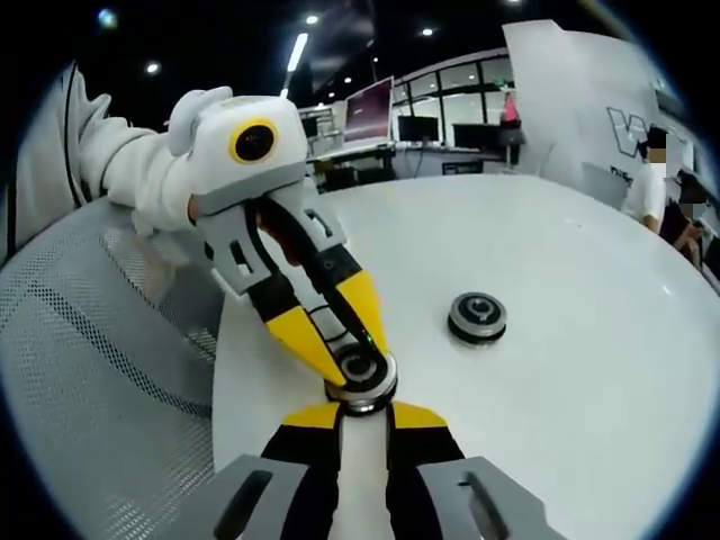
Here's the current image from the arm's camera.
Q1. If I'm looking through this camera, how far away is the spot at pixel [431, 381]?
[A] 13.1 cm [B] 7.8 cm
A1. A

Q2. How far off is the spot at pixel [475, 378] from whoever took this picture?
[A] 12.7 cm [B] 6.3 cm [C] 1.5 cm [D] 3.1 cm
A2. A

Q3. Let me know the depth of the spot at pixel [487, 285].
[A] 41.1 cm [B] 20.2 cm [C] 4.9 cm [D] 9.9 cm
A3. B

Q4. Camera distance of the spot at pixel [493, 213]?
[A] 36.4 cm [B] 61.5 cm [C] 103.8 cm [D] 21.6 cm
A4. A

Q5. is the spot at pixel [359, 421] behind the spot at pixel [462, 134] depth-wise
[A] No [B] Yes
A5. A

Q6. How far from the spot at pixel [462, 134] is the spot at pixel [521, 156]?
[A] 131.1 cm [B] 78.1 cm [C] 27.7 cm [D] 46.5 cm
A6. A

